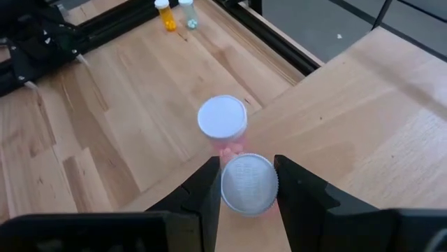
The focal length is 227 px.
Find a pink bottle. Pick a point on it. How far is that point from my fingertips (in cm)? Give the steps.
Where the fingertips would meet: at (249, 164), depth ≈ 10.9 cm
Pink bottle: at (222, 121), depth ≈ 11.8 cm
Forward = object depth − fingertip depth = 11.8 − 10.9 = 0.9 cm
Right of the fingertips ≈ -1.3 cm
Down from the fingertips ≈ -2.1 cm
Total distance = √(forward² + right² + down²) = √(0.9² + (-1.3)² + (-2.1)²) = 2.6 cm
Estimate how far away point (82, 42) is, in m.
0.468
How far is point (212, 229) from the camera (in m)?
0.079
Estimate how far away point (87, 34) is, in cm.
48.1
